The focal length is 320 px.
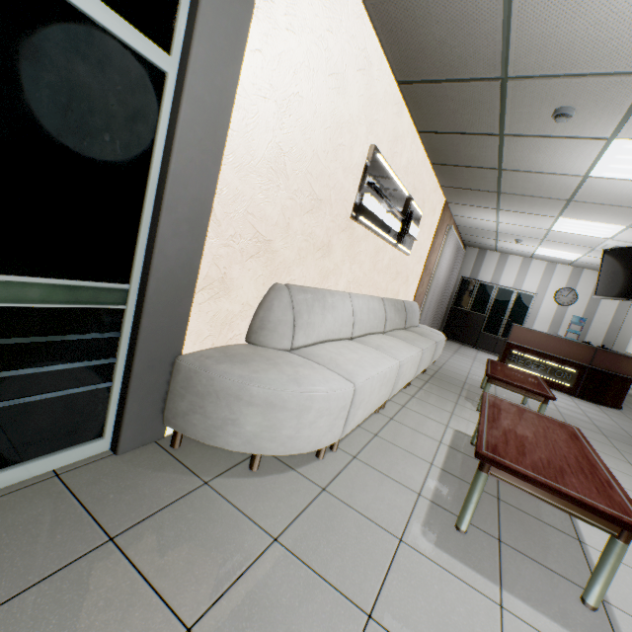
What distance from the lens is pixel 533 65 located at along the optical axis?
253 centimetres

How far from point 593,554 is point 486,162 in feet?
14.5

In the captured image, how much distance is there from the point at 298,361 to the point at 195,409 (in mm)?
721

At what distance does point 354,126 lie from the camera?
2.83 metres

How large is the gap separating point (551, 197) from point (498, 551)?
525 cm

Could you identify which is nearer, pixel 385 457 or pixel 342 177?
pixel 385 457

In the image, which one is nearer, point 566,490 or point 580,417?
point 566,490

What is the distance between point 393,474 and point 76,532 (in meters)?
1.88

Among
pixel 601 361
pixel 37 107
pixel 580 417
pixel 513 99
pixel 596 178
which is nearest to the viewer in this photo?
pixel 37 107

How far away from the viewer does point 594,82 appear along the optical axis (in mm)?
2531

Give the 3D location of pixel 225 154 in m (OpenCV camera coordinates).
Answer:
(-0.52, -0.92, 1.80)

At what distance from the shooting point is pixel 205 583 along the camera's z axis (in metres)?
1.26

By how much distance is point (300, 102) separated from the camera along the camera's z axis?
7.14ft

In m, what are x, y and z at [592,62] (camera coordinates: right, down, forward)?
(2.06, -1.89, 2.36)

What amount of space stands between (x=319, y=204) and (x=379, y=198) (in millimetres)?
1211

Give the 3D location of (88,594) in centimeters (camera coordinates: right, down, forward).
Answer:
(-80, 98, 112)

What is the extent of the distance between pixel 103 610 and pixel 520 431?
2.60 meters

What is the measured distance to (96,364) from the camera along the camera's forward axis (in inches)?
64.1

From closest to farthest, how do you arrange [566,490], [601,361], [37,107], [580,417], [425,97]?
[37,107] < [566,490] < [425,97] < [580,417] < [601,361]

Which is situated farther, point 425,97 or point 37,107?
point 425,97

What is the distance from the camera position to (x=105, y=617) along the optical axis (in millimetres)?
1065

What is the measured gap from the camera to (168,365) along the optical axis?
6.18 ft

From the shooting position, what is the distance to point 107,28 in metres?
1.24
